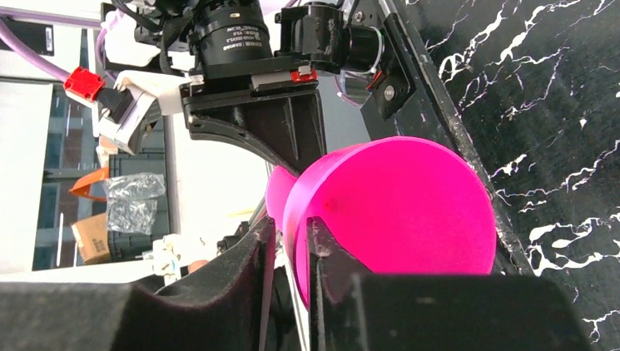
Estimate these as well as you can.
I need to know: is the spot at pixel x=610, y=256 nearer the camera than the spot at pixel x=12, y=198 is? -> yes
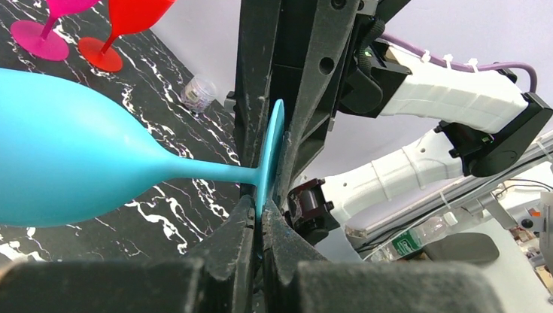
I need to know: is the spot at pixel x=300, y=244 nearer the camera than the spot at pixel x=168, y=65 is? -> yes
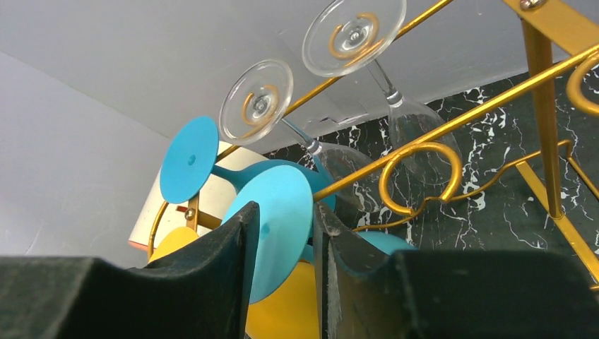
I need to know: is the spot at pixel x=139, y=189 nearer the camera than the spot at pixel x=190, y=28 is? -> no
